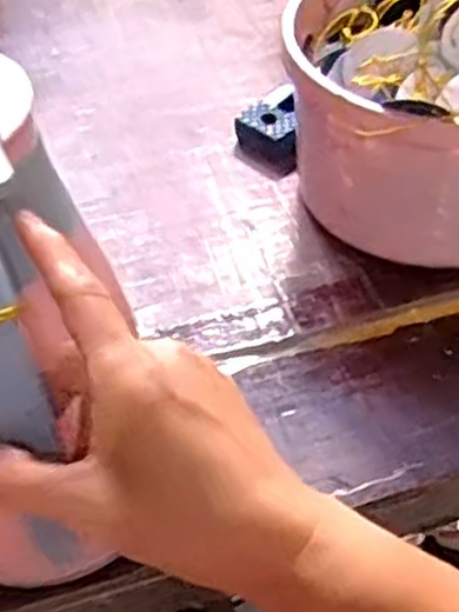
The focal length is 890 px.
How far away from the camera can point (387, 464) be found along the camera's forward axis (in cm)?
51.9

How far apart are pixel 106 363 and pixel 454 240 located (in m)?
0.40

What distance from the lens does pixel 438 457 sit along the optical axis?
520 mm

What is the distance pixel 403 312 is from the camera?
604 millimetres

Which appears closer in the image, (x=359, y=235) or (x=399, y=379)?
(x=399, y=379)

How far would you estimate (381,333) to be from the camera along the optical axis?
1.946ft

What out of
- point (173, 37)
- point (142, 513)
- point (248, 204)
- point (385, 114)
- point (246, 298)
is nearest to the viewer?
point (142, 513)

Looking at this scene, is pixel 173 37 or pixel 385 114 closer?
pixel 385 114

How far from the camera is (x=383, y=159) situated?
570 millimetres

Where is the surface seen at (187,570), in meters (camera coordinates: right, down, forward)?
(-0.014, 0.092, 0.303)

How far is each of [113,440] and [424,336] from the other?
33.9 centimetres

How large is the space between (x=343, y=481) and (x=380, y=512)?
0.092 feet

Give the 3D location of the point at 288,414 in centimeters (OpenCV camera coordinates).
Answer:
(3.7, 6.8, 54.5)

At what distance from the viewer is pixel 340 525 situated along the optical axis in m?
0.31

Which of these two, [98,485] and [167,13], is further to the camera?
[167,13]

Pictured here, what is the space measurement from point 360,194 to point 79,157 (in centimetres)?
24.3

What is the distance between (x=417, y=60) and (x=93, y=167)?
0.28 meters

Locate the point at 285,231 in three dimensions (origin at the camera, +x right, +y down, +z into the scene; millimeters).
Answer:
(42, -55, 661)

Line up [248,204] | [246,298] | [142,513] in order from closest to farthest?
1. [142,513]
2. [246,298]
3. [248,204]

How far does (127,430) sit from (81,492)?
0.089 feet

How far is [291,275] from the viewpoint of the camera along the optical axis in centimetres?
63.1

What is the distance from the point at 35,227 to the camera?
322mm

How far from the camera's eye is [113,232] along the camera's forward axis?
2.164 ft
